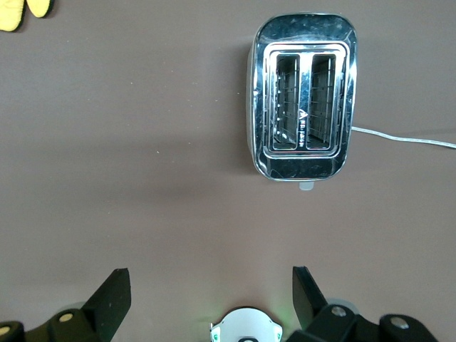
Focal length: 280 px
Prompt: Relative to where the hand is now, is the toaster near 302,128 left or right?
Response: I'd say right.

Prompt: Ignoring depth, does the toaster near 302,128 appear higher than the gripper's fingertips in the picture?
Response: Yes.

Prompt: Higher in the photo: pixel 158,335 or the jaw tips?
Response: In the photo, the jaw tips appear higher than pixel 158,335.

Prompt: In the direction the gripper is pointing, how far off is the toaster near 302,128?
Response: Approximately 0.272 meters.

